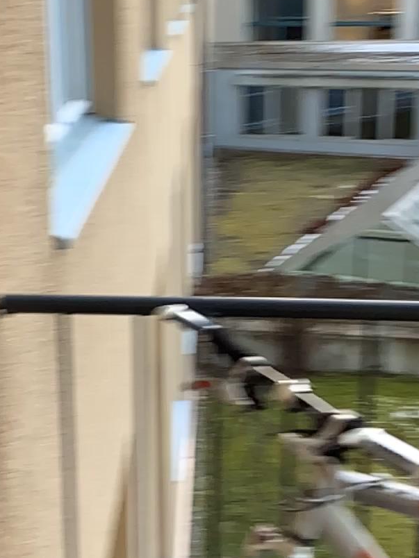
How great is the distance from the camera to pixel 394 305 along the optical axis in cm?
185

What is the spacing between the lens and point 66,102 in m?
3.80

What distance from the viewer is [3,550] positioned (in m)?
1.90

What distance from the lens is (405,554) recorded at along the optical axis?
70.2 inches

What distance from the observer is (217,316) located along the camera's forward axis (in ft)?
6.06

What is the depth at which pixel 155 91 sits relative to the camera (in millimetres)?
4505

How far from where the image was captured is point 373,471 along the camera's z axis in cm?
151

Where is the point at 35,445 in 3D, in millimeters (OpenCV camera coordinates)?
(-349, 335, 2198)

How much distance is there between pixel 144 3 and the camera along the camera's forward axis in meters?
4.45

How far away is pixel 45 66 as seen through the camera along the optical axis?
364 cm
